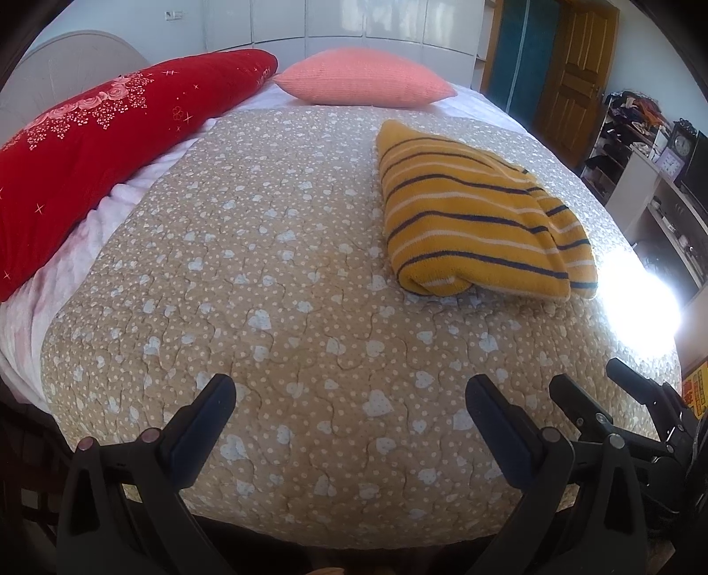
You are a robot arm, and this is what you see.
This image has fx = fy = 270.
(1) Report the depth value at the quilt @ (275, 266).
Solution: 22.8 centimeters.
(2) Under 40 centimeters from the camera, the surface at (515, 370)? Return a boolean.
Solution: True
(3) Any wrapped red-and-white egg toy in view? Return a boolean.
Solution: False
